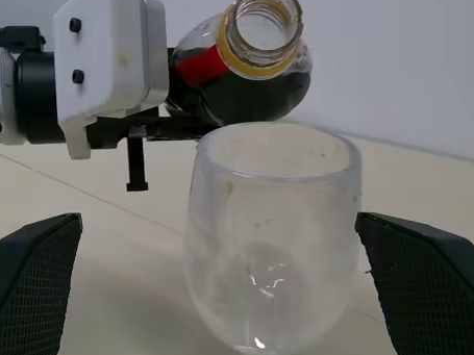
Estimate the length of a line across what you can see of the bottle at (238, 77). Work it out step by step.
Real span ≈ 4.8 cm
Edge pixels: (230, 5), (243, 121)
Span in the image = √((243 - 230)² + (121 - 5)²) = 117 px
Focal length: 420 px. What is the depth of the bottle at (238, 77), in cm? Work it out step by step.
Distance = focal length × real span / span in the image = 420 × 4.8 / 117 = 17.2 cm
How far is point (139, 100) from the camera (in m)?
0.15
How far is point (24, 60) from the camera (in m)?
0.20
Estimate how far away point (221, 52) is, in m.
0.16
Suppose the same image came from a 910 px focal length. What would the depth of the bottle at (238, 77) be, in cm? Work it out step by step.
Distance = focal length × real span / span in the image = 910 × 4.8 / 117 = 37.3 cm
